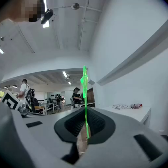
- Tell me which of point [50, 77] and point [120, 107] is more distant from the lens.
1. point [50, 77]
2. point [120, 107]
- 1.
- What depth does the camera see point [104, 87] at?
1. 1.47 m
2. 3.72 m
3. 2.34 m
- 1.
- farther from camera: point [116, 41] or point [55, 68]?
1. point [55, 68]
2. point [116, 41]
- 1.
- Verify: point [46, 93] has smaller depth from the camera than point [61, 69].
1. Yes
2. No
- 2.
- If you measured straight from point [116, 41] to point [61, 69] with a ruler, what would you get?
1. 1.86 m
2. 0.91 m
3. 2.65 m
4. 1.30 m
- 1.
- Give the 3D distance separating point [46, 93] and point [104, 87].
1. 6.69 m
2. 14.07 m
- 1.
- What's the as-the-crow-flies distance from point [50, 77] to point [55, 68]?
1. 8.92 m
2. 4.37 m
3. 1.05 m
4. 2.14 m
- 2.
